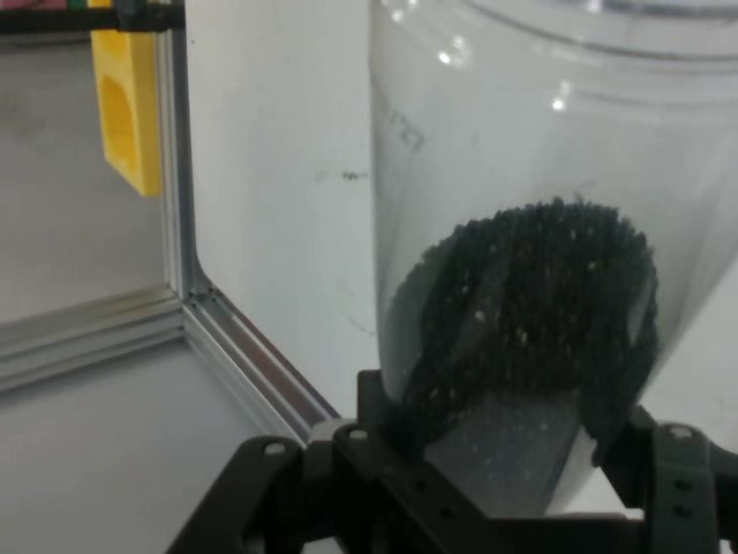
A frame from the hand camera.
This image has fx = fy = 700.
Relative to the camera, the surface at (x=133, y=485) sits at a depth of 73 cm.
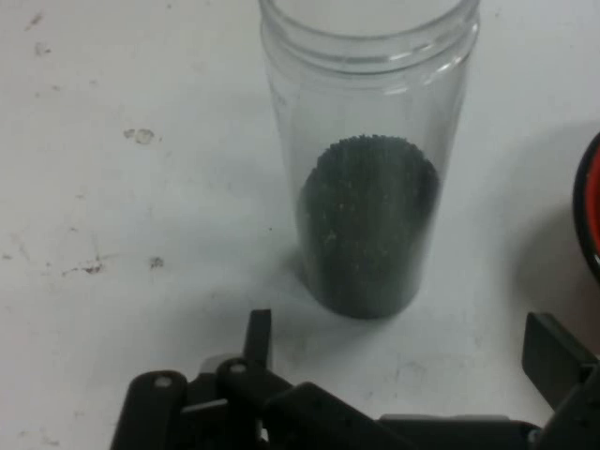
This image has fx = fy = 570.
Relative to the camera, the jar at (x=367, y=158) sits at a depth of 18 cm.
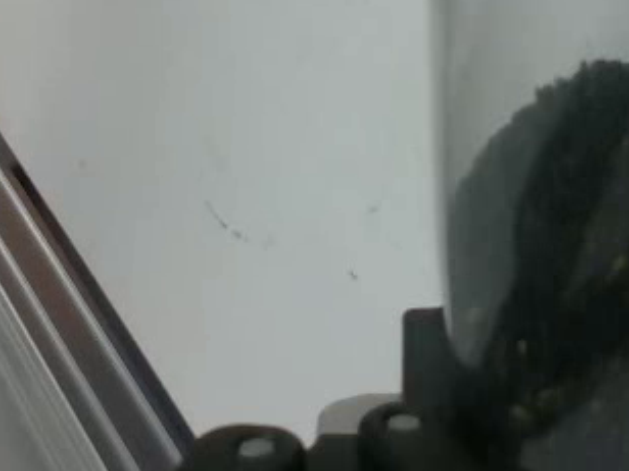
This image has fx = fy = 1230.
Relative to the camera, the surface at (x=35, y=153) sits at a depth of 72 cm.
